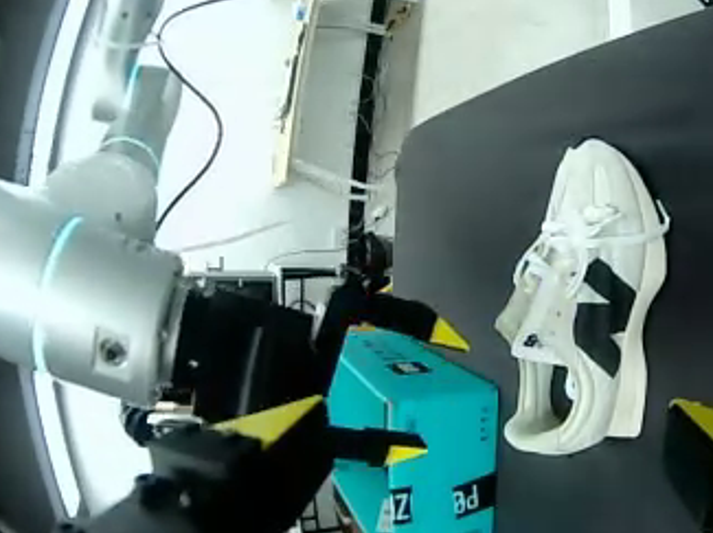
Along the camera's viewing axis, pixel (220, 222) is 3.22m out.
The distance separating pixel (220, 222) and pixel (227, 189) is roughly 0.23m.
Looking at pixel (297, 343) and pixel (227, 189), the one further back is pixel (227, 189).
